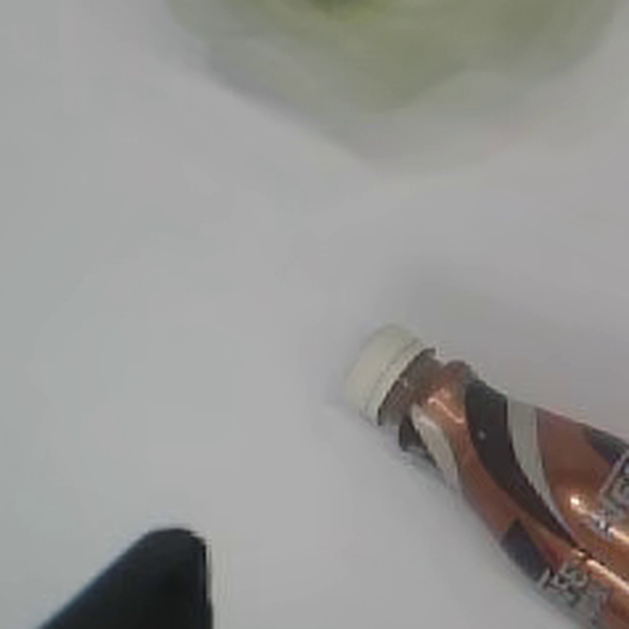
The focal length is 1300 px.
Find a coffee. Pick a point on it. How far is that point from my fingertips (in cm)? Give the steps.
Where the fingertips would meet: pixel (512, 617), depth ≈ 12.0 cm
Coffee: pixel (566, 511), depth ≈ 42.2 cm
Ahead = object depth − fingertip depth = 42.2 − 12.0 = 30.2 cm
Right of the fingertips ≈ 2.3 cm
Down from the fingertips ≈ 4.5 cm
Total distance = √(ahead² + right² + down²) = √(30.2² + 2.3² + 4.5²) = 30.6 cm
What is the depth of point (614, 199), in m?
0.51
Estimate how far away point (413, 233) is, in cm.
50.2
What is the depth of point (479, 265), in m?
0.50
